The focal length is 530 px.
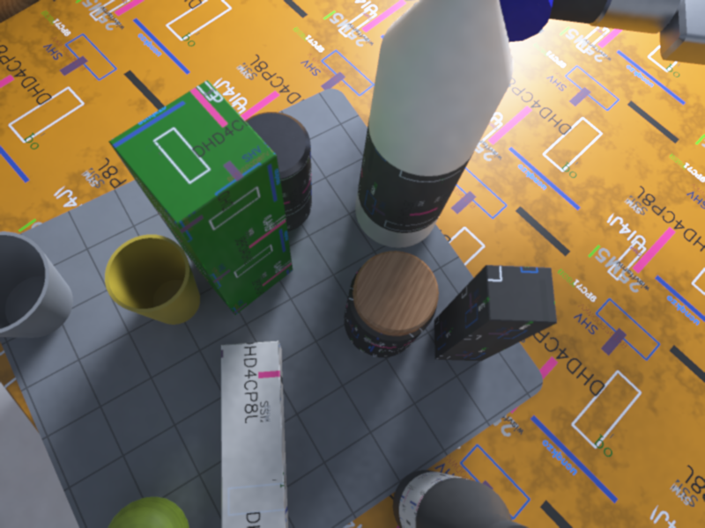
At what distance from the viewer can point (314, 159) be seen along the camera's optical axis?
22.62 inches

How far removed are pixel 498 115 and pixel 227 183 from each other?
405mm

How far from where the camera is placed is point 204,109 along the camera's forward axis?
1.069 ft

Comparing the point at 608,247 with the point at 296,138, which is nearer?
the point at 296,138

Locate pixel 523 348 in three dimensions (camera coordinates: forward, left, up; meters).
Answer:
(0.522, -0.170, -0.084)

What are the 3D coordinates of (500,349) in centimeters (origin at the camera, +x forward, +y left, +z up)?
(45.2, -12.7, -7.4)

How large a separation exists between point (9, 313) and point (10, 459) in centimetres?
98.4

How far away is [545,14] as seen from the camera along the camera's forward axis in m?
0.421

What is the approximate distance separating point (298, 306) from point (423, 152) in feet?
0.717

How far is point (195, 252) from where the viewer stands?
344 mm

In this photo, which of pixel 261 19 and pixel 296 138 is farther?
pixel 261 19

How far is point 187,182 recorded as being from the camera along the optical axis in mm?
309

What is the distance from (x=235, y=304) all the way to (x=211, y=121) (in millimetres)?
209

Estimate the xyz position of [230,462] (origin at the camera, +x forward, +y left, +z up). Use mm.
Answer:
(435, 101, -164)

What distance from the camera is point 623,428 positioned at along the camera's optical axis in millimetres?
503

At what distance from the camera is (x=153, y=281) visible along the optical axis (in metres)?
0.500

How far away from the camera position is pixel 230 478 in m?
0.432

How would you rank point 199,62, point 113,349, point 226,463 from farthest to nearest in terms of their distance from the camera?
1. point 199,62
2. point 113,349
3. point 226,463

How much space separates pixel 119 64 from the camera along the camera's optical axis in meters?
0.600

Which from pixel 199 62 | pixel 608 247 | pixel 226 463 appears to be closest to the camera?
pixel 226 463

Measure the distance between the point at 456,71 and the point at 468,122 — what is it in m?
0.039

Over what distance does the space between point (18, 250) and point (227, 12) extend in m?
0.365

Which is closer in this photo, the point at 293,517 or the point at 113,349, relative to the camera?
the point at 293,517
